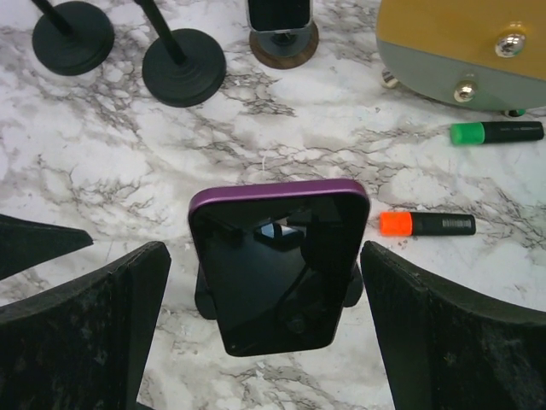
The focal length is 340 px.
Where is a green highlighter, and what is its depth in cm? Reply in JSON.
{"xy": [496, 132], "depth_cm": 39.1}
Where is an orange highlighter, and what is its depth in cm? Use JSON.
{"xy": [426, 224], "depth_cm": 37.2}
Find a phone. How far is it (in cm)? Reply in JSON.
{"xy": [279, 269], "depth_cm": 14.2}
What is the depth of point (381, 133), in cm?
41.5
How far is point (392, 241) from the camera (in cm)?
38.6
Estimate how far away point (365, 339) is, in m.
0.364
